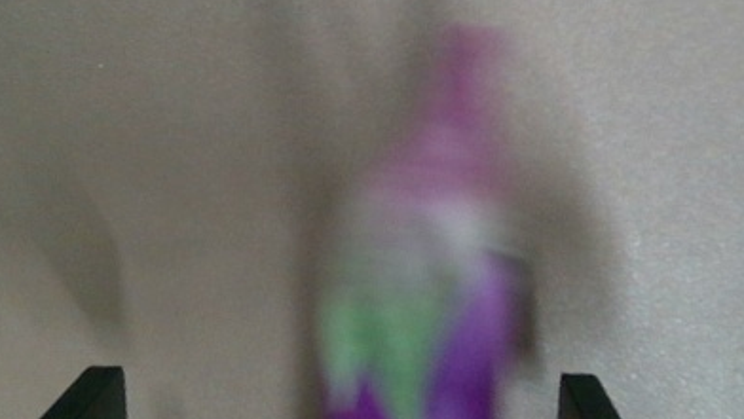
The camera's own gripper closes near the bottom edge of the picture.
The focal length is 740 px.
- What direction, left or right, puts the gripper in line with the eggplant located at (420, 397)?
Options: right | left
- right
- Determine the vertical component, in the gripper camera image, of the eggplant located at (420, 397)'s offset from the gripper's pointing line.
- up: 1.2 cm
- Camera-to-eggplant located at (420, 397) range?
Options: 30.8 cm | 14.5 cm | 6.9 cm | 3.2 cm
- 14.5 cm
